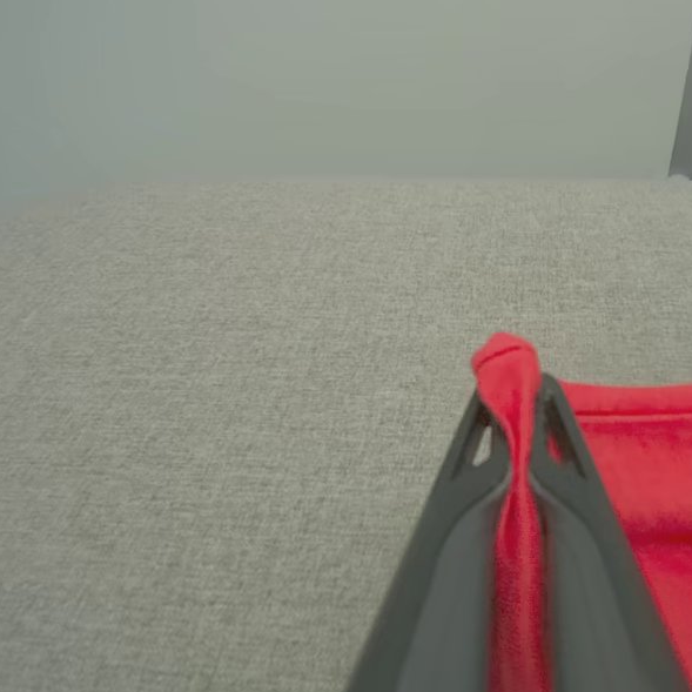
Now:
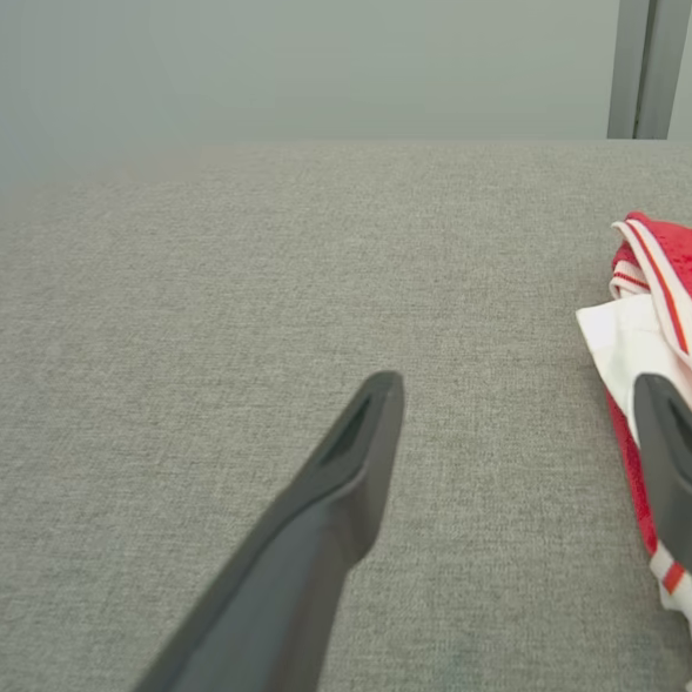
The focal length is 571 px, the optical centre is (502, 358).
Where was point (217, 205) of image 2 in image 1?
[187, 307]
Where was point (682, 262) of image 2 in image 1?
moved
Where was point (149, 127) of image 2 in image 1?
[130, 137]
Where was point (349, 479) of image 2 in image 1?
on the gripper
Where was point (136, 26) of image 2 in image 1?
[111, 17]
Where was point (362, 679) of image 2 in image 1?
out of view
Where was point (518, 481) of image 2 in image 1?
out of view
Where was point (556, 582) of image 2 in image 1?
out of view
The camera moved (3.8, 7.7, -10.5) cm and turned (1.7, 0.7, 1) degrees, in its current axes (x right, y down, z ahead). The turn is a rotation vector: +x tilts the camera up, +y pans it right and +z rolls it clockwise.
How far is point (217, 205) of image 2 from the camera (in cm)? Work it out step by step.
Same point in image 1: (187, 307)
Lens distortion: small
With the camera's turn undone = (187, 307) rotated by (-1.7, -0.7, -1) degrees = (178, 329)
Parallax in y = 329 - 205 = 124 px
Pixels from centre = 329 - 358 = -29 px
Depth = (focal length * move down - pixels from centre * move ahead) / parallax = (571 * 7.7 - (-29) * (-10.5)) / 124 = (4396.7 - 304.5) / 124 = 4092.2 / 124 = 33.0 cm
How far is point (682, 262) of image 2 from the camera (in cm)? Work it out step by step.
Same point in image 1: it moved, so can't triangulate
Estimated depth ~ 21.8 cm
